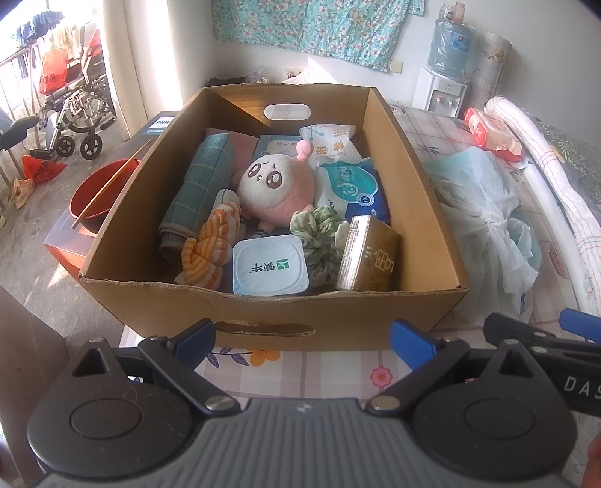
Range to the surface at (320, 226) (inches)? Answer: approximately 10.8 inches
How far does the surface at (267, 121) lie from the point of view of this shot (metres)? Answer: approximately 0.445 metres
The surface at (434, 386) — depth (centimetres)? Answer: approximately 6.5 centimetres
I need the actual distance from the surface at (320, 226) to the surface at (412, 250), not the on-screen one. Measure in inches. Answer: approximately 3.6 inches
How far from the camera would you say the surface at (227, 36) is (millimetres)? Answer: approximately 1510 millimetres
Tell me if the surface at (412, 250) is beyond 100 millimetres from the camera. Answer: yes
